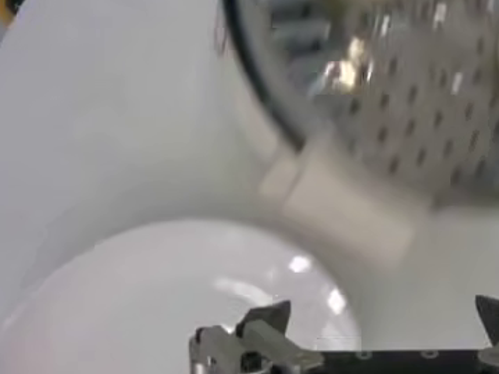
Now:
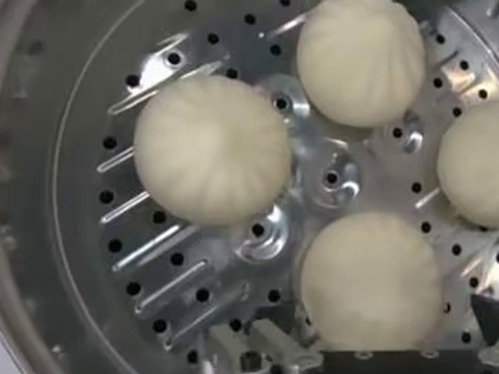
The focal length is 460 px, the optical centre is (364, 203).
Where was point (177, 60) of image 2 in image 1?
out of view
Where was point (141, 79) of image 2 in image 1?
out of view
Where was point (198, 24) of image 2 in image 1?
out of view
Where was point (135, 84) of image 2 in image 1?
out of view
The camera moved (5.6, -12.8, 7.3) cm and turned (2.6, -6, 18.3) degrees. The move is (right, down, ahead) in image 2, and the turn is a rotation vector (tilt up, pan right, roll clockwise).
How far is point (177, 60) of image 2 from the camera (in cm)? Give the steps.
Same point in image 1: out of view, so can't triangulate
Depth by eye ~ 25.3 cm
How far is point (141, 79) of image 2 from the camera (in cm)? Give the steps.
Same point in image 1: out of view, so can't triangulate
Depth by eye ~ 24.5 cm
